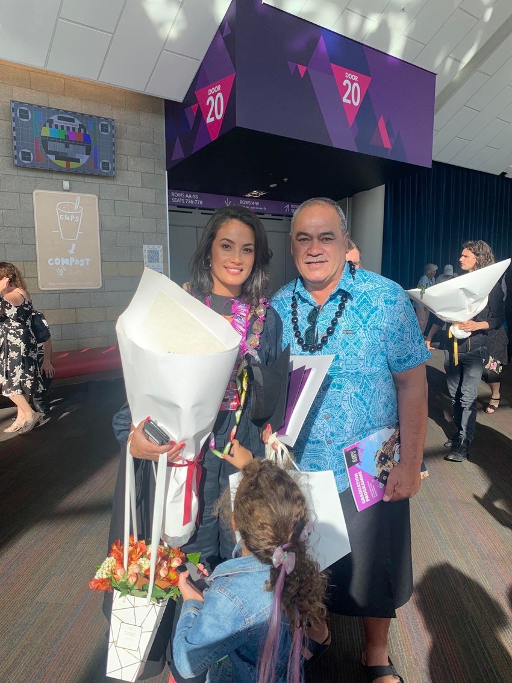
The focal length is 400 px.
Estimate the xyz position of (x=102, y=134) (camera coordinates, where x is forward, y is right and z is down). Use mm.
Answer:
(4930, -1910, -2574)

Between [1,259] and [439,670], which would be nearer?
[439,670]

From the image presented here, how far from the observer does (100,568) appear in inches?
39.9

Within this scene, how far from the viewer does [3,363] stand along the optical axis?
3.48m

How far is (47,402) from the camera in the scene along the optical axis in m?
4.12

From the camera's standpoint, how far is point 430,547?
2.06 meters

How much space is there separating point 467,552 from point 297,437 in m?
1.53

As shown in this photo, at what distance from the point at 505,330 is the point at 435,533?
2.09 meters

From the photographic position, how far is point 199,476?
1054 millimetres

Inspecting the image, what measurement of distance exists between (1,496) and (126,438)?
2.10m

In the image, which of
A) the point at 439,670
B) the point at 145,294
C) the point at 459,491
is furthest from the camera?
the point at 459,491

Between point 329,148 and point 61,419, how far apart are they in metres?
4.15

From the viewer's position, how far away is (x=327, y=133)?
4438mm

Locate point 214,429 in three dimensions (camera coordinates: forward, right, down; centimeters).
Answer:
(113, -12, 25)

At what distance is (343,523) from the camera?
1.12 m

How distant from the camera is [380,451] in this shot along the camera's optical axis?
118 centimetres

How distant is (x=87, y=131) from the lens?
15.8 feet

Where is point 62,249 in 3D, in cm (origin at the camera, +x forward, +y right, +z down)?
(494, -241, -115)

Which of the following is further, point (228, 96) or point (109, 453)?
point (228, 96)

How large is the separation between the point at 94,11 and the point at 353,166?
3.42 m

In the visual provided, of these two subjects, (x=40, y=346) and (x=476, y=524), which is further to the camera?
(x=40, y=346)

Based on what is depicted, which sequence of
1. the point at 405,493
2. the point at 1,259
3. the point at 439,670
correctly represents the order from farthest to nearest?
the point at 1,259
the point at 439,670
the point at 405,493

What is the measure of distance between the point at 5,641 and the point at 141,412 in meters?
1.37
